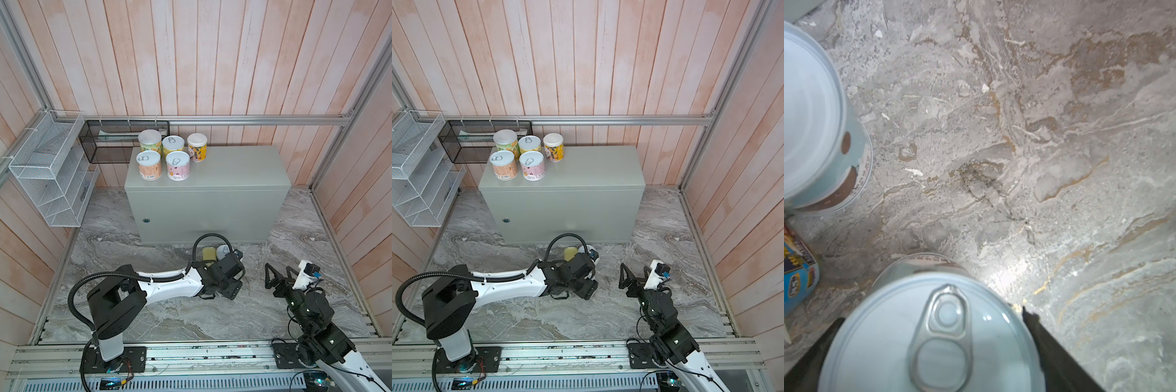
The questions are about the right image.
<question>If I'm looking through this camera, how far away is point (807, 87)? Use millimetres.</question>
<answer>79 mm</answer>
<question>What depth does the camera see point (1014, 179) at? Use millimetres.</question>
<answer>171 mm</answer>
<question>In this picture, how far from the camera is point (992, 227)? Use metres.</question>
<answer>0.161 m</answer>
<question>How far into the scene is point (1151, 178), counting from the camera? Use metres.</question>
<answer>0.207 m</answer>
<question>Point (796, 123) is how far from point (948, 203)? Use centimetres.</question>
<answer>9.8 cm</answer>
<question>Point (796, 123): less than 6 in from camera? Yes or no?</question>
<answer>yes</answer>
